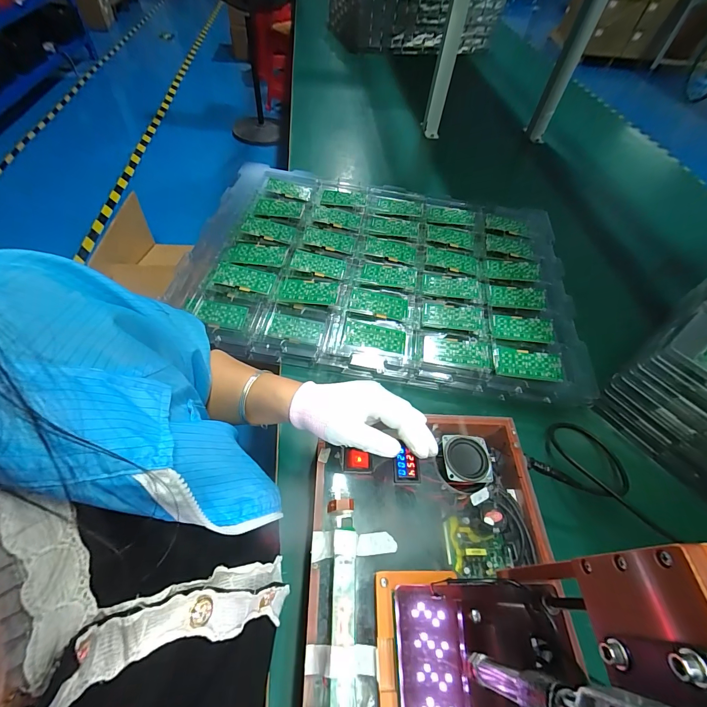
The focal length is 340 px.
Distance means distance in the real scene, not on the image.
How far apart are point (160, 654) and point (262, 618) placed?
3.65 inches

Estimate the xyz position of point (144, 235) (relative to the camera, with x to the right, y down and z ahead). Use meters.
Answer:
(-0.789, -0.446, 1.281)

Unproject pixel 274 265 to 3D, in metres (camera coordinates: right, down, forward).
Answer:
(-0.136, -0.152, 0.585)

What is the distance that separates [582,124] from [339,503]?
5.825 feet

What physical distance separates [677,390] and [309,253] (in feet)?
1.855

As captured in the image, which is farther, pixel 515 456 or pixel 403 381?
pixel 403 381

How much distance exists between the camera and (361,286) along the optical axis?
1.878ft

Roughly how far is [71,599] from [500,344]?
0.532 m

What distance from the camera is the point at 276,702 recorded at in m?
0.317

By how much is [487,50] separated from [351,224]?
1.436 m

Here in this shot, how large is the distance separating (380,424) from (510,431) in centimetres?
17.7

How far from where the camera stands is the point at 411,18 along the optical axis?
1319 mm

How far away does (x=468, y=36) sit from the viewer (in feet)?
4.543

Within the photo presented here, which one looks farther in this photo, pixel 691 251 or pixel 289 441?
pixel 691 251

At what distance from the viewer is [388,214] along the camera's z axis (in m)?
0.690

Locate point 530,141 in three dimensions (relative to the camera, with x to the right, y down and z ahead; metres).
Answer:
(0.534, -0.642, 1.028)

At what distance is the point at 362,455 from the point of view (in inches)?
14.56

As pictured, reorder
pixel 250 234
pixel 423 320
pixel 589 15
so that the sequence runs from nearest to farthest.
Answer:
pixel 423 320, pixel 250 234, pixel 589 15

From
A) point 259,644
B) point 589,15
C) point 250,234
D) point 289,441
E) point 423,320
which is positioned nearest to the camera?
point 259,644

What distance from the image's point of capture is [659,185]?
1.328 meters

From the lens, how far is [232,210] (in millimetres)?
668

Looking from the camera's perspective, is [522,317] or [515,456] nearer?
[515,456]

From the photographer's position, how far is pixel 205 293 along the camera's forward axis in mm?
555
